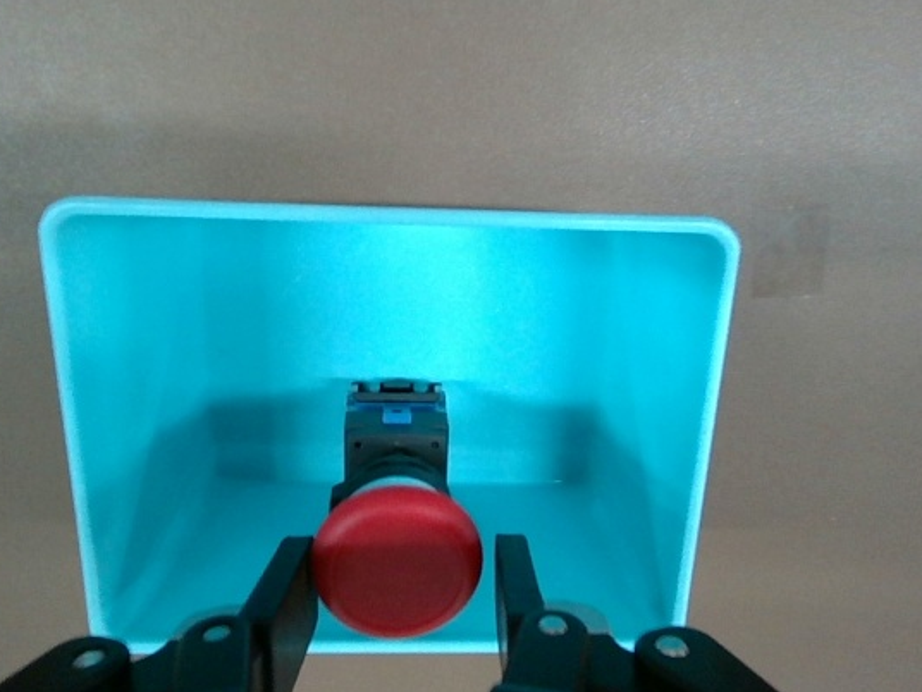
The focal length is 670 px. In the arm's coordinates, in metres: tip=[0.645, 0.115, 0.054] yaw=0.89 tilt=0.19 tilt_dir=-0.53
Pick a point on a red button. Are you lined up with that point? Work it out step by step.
Red button: at (398, 558)
Spot straight below the gripper: (405, 572)
Offset right in the picture ≈ -0.001 m
Offset up in the picture ≈ 0.015 m
Picture right, in the arm's axes = (cos(yaw), sin(yaw)) = (cos(0.89), sin(0.89)) = (0.629, 0.777)
Picture up, in the arm's axes = (-sin(yaw), cos(yaw)) = (-0.777, 0.629)
Move = offset right × picture right + offset up × picture up = -0.001 × (0.629, 0.777) + 0.015 × (-0.777, 0.629) = (-0.012, 0.009) m
Goal = tip + move = (0.645, 0.115) + (-0.012, 0.009) = (0.633, 0.124) m
Length of the move = √((-0.012)² + 0.009²) = 0.015 m
Lined up (within 0.02 m)? 0.015 < 0.02, so yes
